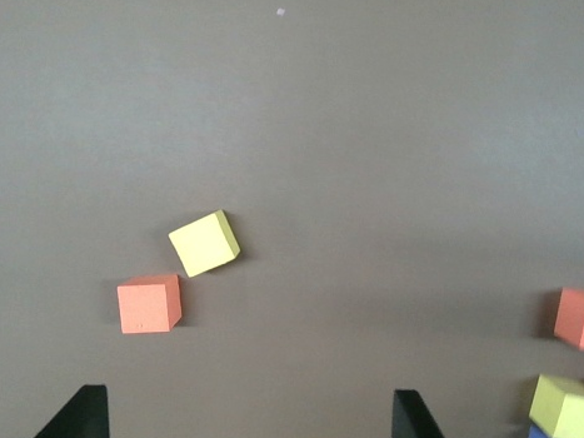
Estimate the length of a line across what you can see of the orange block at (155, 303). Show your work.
Actual size ≈ 7.5 cm
Endpoints: (118, 307), (179, 302)
Apparent size = √((179 − 118)² + (307 − 302)²) = 61 px
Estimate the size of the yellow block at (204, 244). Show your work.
Actual size ≈ 6.9 cm
Endpoints: (179, 256), (231, 232)
Apparent size = √((231 − 179)² + (256 − 232)²) = 57 px
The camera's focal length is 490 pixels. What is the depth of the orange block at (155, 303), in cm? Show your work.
Distance = focal length × actual size ÷ apparent size = 490 × 7.5 ÷ 61 = 60.2 cm
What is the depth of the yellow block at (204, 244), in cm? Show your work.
Distance = focal length × actual size ÷ apparent size = 490 × 6.9 ÷ 57 = 59.3 cm
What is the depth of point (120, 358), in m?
0.66
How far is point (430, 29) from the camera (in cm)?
59.7
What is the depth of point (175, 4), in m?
0.60
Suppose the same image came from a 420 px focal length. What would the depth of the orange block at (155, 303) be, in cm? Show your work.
Distance = focal length × actual size ÷ apparent size = 420 × 7.5 ÷ 61 = 51.6 cm
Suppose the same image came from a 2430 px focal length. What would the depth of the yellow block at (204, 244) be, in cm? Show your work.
Distance = focal length × actual size ÷ apparent size = 2430 × 6.9 ÷ 57 = 294.2 cm
